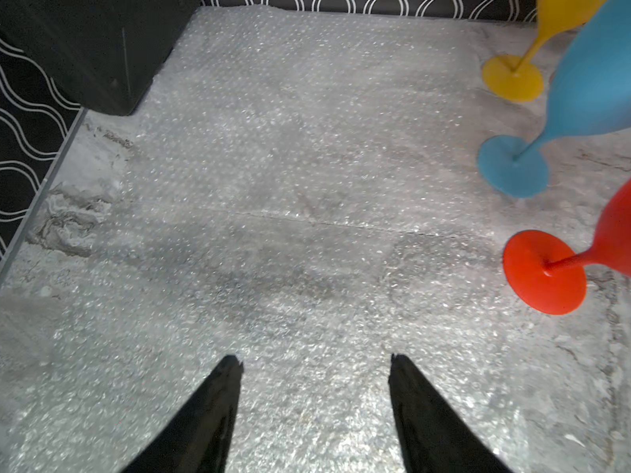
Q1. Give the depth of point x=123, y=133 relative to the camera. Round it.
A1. ~0.32 m

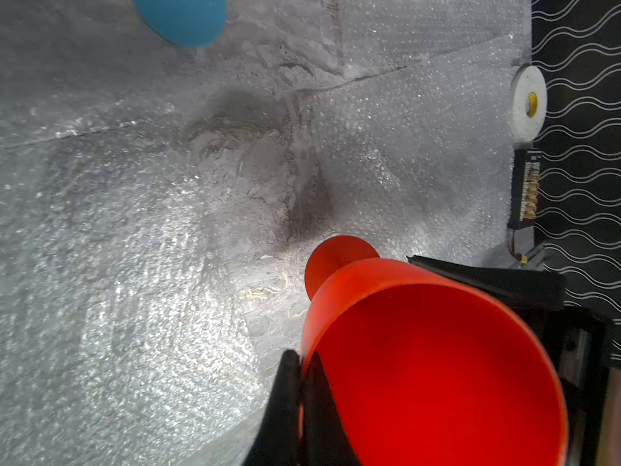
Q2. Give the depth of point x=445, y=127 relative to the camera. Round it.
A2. ~0.38 m

